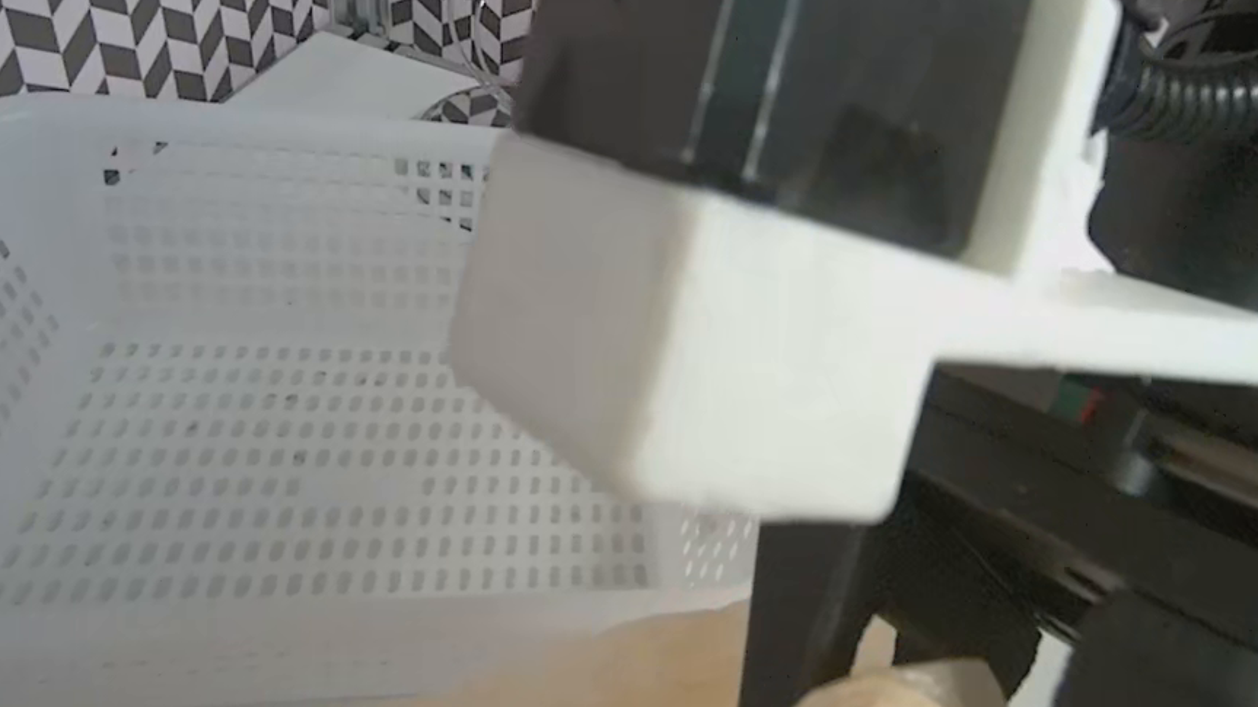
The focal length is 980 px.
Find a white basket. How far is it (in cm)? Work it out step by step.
Pixel: (88, 452)
Edges: (139, 100), (171, 704)
Size in the image = sqrt((171 - 139)^2 + (704 - 100)^2) = 605 px
Actual size: about 25.1 cm
Depth = focal length * actual size / size in the image = 980 * 25.1 / 605 = 40.7 cm
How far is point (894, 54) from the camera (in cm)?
7.3
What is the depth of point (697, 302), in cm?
6.6
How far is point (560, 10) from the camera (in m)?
0.08
